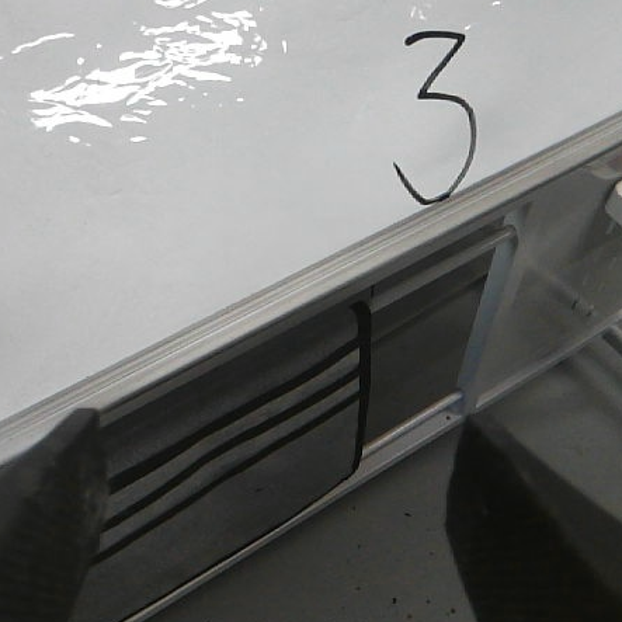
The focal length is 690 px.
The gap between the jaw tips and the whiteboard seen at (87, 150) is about 0.230 m.
